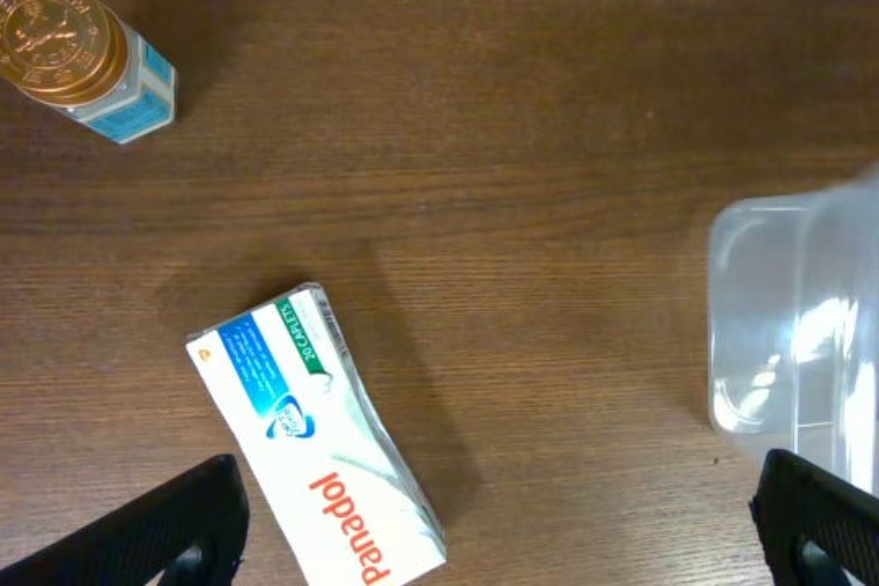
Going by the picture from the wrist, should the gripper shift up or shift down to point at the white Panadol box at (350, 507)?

down

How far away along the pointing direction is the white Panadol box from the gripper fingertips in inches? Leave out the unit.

2.8

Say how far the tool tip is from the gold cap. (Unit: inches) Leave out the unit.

7.9

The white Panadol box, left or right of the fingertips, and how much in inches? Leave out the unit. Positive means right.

-2.3

